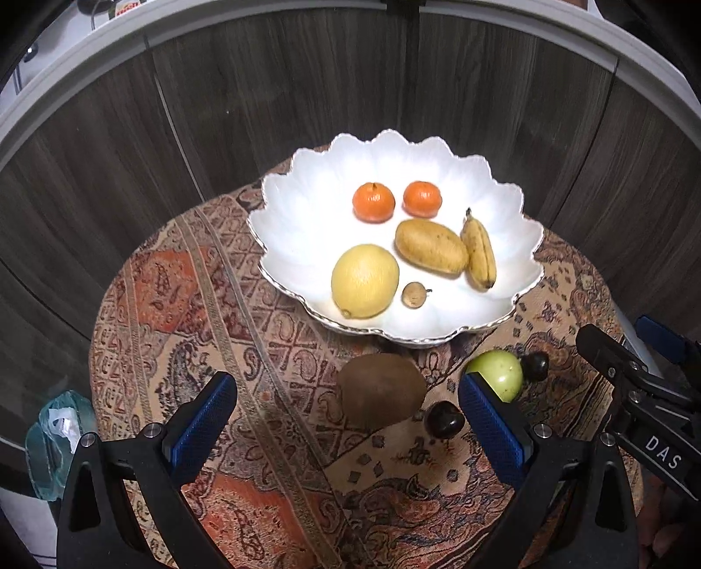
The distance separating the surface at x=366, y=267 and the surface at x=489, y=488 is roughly 0.208 metres.
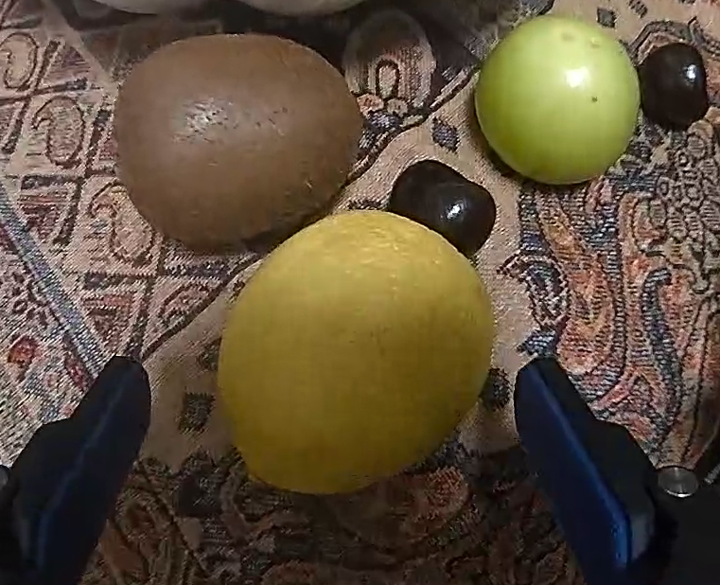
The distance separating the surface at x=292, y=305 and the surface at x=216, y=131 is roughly 0.045 metres.
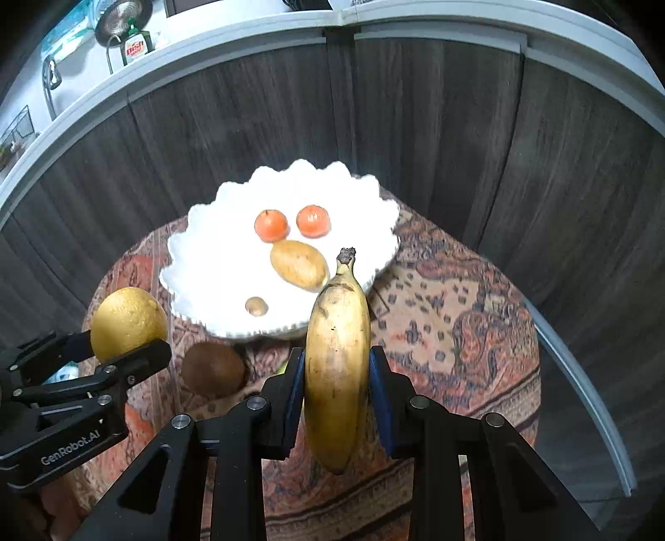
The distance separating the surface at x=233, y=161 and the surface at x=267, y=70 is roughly 0.206 metres.
